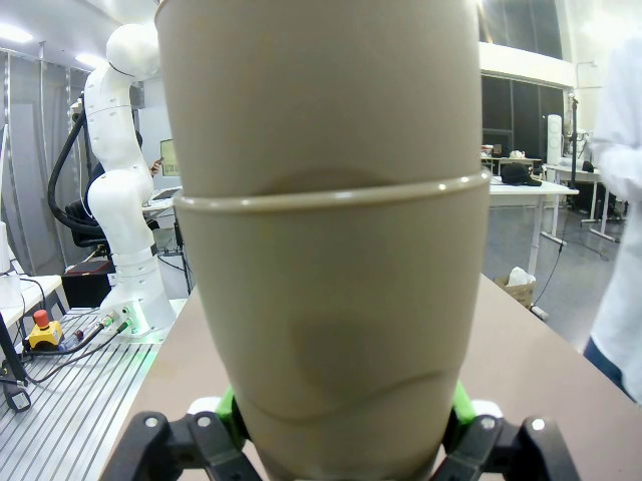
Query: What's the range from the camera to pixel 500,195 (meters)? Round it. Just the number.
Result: 1.71
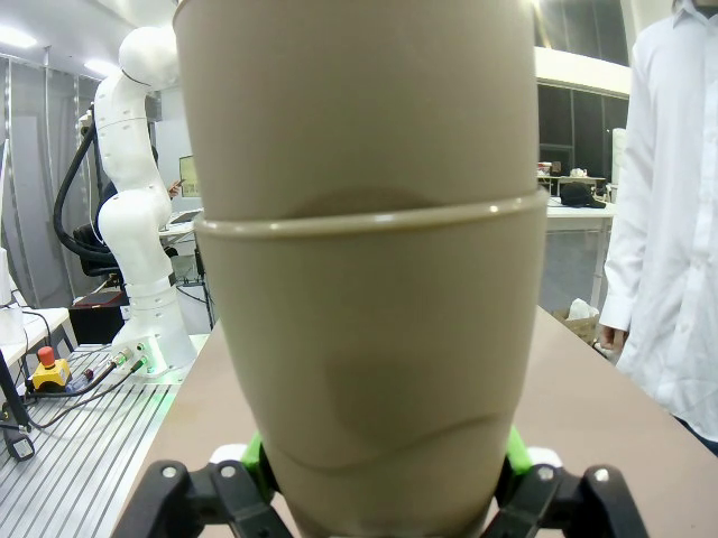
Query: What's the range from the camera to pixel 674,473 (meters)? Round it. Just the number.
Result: 0.27
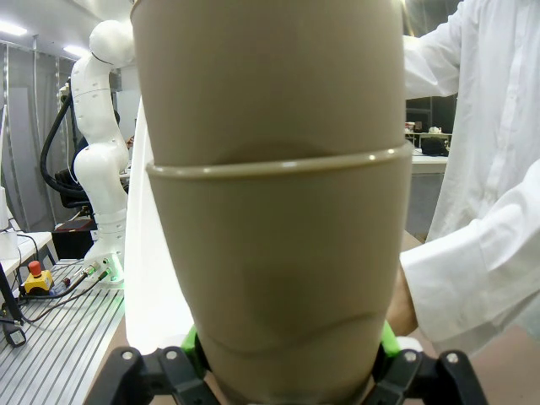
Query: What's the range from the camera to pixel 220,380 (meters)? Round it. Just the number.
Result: 0.09
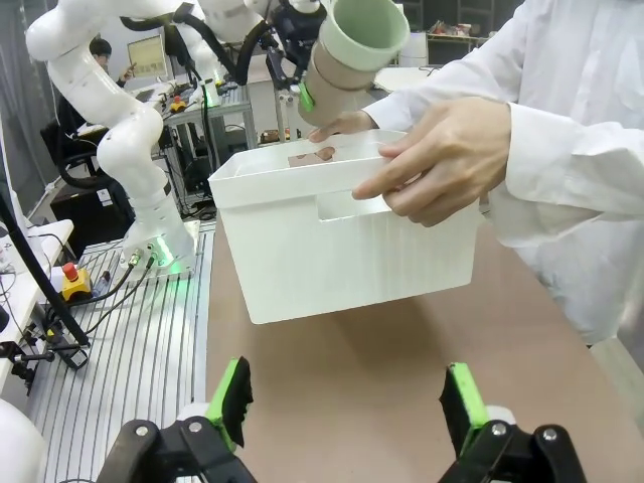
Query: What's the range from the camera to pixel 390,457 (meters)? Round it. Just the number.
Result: 0.39
